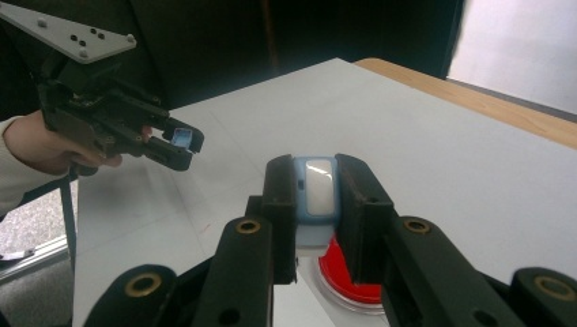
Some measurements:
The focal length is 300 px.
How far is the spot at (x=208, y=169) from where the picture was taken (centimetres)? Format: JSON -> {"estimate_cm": 36.4}
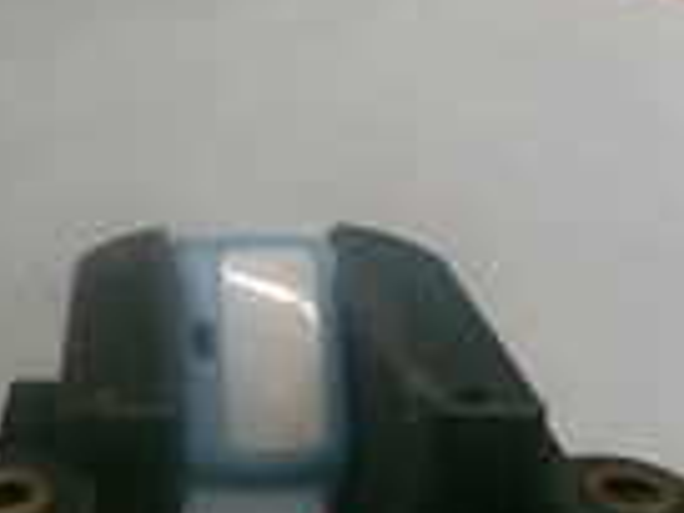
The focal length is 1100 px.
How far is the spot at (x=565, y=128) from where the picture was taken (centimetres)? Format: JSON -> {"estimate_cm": 40.2}
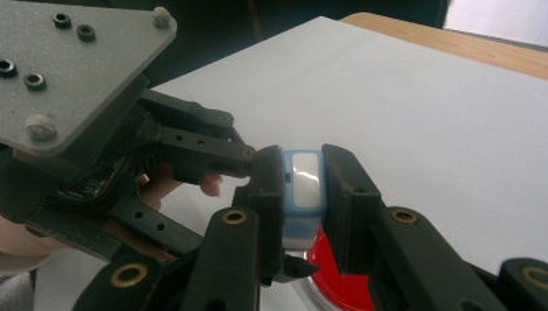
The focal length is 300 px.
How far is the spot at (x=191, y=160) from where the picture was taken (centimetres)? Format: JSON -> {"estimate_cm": 14.3}
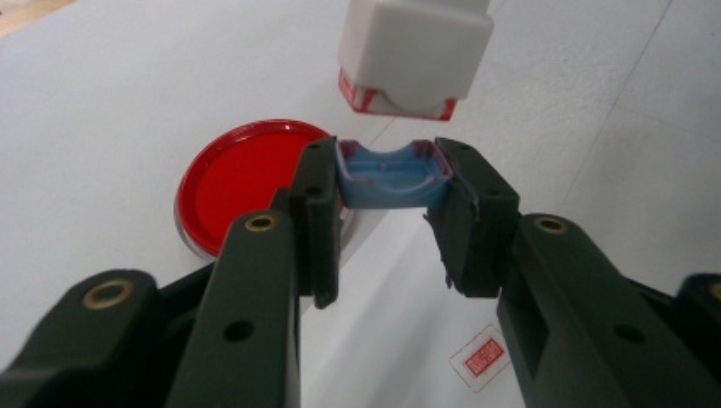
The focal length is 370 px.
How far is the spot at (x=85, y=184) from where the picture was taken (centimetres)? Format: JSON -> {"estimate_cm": 18.5}
